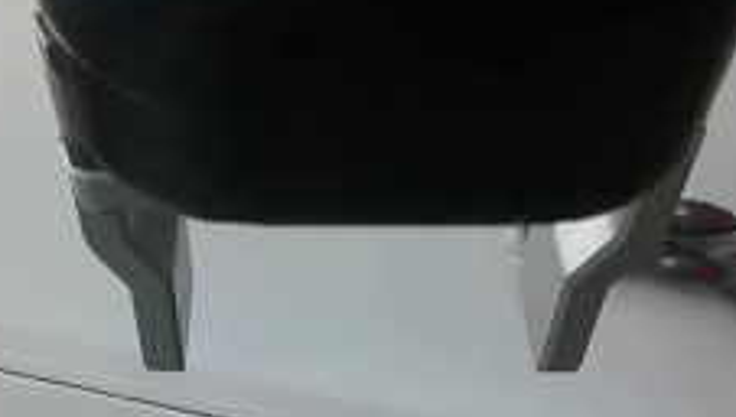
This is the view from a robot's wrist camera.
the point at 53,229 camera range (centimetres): 138
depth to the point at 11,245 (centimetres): 139
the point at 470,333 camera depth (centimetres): 135
